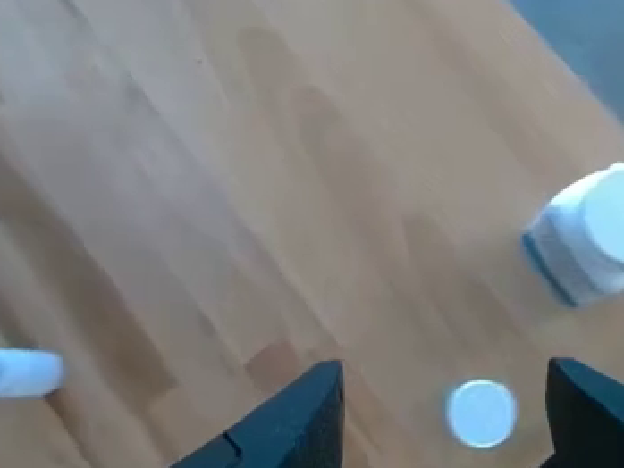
**Question:** what depth is the smaller cap at
Tell me briefly.
**Answer:** It's roughly 23.2 centimeters from the lens.

**Question:** What's the smaller cap's width? Tell me briefly.
**Answer:** Just about 2.9 centimeters.

